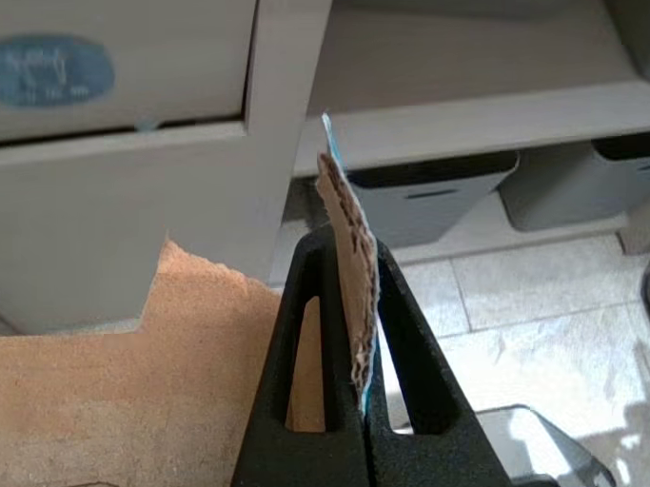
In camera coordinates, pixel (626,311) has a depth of 121.5 centimeters.
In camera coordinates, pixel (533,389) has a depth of 113.0 centimeters.
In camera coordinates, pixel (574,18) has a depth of 86.4 centimeters.
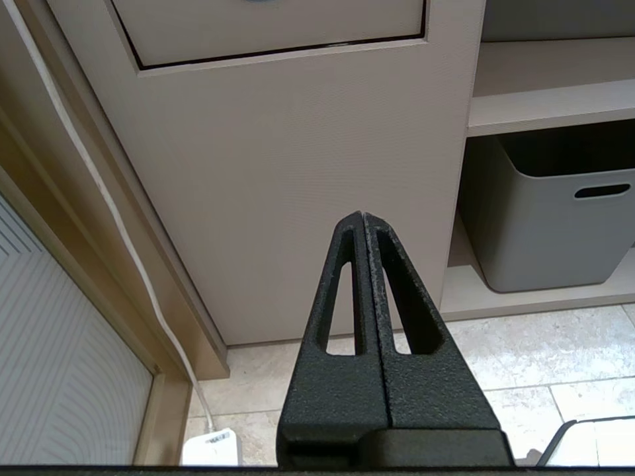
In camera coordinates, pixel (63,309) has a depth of 50.1 centimeters.
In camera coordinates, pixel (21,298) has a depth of 44.0 centimeters.
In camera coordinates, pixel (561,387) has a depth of 72.7 centimeters.
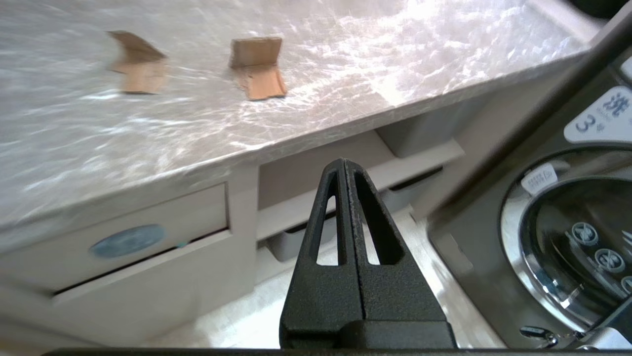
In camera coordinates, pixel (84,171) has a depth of 32.4 centimeters.
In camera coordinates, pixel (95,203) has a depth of 31.7 centimeters.
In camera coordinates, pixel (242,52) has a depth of 42.0 centimeters.
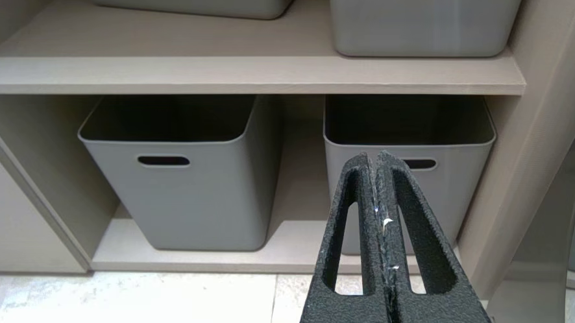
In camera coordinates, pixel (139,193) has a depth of 73.5 centimeters.
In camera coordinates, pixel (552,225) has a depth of 43.6 centimeters.
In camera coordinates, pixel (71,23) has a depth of 69.8 centimeters.
